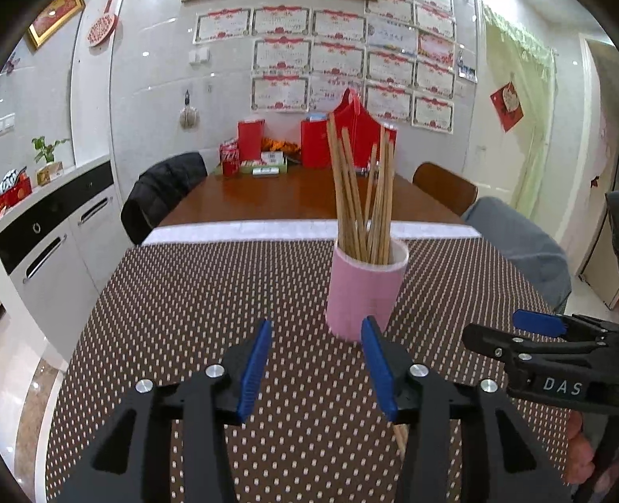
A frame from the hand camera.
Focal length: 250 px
**I want to know how far point (505, 317) is from the camera. Answer in a sentence.**
The range from the camera to point (505, 317) is 29.3 cm.

**Figure out whether the brown dotted tablecloth seen at (192, 314) or point (250, 367) is nearer the camera. Answer in a sentence.**
Out of point (250, 367) and the brown dotted tablecloth seen at (192, 314), closest to the camera is point (250, 367).

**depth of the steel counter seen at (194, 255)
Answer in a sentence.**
I can't find the steel counter in this picture.

